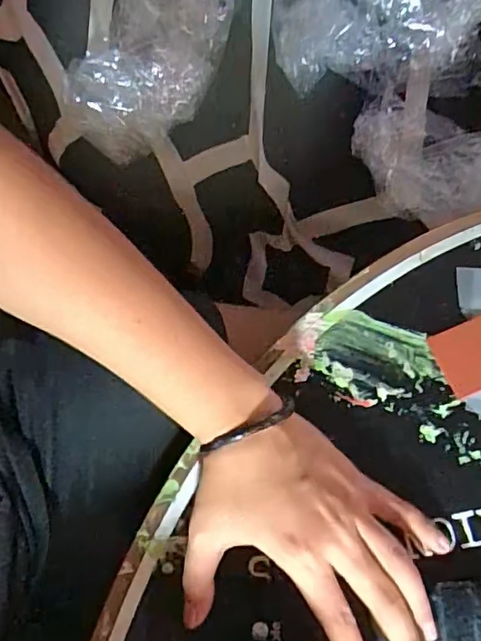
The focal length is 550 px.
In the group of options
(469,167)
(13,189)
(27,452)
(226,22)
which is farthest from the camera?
(226,22)

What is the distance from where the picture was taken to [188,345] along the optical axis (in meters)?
0.348

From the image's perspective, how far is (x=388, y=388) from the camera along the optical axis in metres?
0.408

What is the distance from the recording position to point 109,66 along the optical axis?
29.61 inches

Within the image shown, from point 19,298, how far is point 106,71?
0.542 m

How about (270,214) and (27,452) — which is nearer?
(27,452)

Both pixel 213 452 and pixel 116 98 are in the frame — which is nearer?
pixel 213 452

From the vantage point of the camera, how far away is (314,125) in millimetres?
876

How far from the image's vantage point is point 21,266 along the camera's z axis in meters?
0.314

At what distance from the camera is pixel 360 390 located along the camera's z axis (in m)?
0.409

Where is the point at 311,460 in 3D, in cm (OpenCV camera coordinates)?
(4.5, 8.7, 34.7)

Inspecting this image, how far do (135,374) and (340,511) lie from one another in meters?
0.153

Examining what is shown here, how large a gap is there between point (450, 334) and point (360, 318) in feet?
0.221

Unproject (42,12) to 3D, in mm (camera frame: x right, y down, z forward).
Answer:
(-382, -594, 1056)

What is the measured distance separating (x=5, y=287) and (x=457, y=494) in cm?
32.3

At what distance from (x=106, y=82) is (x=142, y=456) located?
57.6 centimetres

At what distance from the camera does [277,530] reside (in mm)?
331

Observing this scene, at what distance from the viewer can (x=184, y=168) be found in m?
0.823

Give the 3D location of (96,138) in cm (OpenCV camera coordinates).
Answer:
(-21.5, -27.3, 82.3)

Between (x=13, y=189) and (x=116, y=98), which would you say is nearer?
(x=13, y=189)

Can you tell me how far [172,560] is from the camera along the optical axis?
37.1 cm

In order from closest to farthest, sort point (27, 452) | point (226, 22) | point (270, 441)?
point (270, 441) → point (27, 452) → point (226, 22)

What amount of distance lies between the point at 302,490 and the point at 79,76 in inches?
27.02
